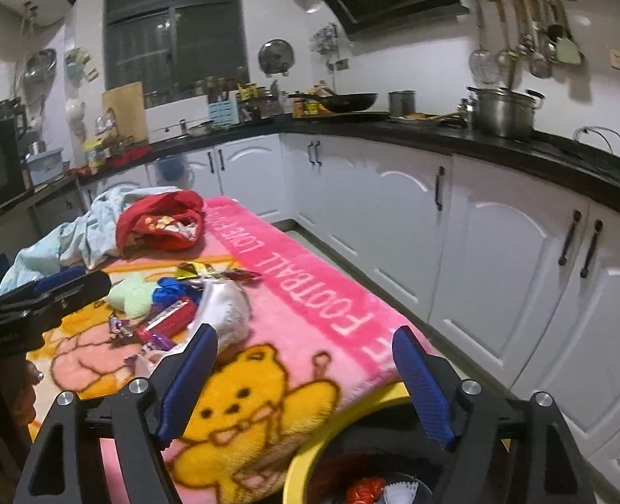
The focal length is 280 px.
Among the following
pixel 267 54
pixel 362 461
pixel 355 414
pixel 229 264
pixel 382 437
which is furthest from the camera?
pixel 267 54

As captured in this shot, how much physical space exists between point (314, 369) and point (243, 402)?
0.08 m

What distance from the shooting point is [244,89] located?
1.82m

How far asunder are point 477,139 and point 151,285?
0.77m

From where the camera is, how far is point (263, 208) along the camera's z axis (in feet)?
5.77

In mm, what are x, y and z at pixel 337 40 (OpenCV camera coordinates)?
(205, -1544, 1612)

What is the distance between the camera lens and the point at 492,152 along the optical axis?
50.9 centimetres

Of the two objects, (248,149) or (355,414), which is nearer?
(355,414)

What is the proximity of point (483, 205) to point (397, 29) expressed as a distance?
124.2 centimetres

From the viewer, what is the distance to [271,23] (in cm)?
170.2

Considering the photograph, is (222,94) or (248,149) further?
(222,94)

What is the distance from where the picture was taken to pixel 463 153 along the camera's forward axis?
1.940 feet

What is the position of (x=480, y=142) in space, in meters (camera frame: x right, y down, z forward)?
(0.398, -0.257, 0.530)

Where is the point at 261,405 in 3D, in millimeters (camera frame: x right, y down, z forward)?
(-47, 150, 241)

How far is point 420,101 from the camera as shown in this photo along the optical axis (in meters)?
1.22

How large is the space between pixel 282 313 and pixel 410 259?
0.68m

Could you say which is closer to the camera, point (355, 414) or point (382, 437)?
point (355, 414)

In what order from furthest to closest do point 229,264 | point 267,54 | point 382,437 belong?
point 267,54 → point 229,264 → point 382,437

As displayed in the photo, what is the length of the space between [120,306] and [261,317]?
0.24 m

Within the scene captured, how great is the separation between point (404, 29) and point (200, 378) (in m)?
1.70

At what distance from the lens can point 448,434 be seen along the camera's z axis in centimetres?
6.1

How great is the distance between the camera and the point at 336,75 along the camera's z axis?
1.77 metres

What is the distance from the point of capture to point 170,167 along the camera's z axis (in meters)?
1.36
